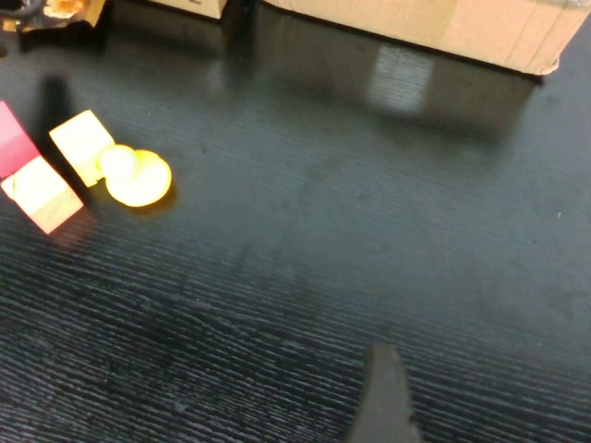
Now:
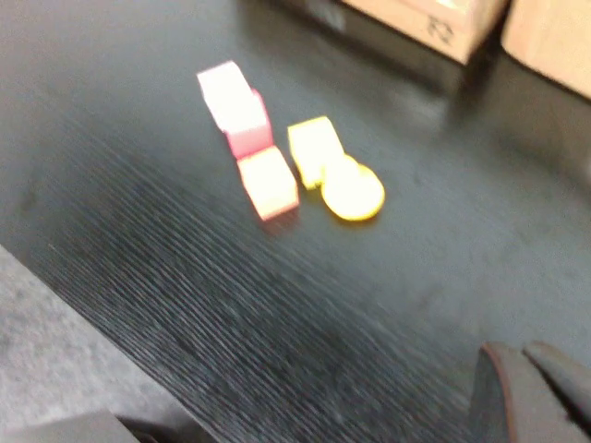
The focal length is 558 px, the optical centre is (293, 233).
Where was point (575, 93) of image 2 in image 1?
[332, 25]
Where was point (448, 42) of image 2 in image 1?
[197, 2]
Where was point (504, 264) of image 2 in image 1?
[304, 206]
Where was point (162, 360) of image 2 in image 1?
out of view
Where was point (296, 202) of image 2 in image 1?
[81, 205]
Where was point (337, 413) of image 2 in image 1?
[177, 403]
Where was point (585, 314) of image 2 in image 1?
[386, 230]
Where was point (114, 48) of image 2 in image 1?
out of view
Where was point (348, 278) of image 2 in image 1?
[157, 266]
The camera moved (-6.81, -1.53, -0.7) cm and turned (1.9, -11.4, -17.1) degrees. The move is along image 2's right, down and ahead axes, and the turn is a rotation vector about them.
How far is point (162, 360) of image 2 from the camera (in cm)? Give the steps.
Match in image 1: out of view, so can't triangulate
Depth by eye ≈ 43.0 cm
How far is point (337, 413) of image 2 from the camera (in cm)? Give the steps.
Match in image 1: (177, 403)
Lens distortion: small
With the camera's turn undone = (177, 403) rotated by (-1.9, 11.4, 17.1) degrees = (241, 393)
Disparity in x = 241 − 337 = -96 px
Pixels from centre = 241 − 293 = -52 px
Depth = (focal length × move right − pixels from centre × move ahead) / disparity = (558 × (-6.81) − (-52) × (-0.7)) / (-96) = (-3799.98 − 36.4) / (-96) = -3836.38 / (-96) = 40.0 cm
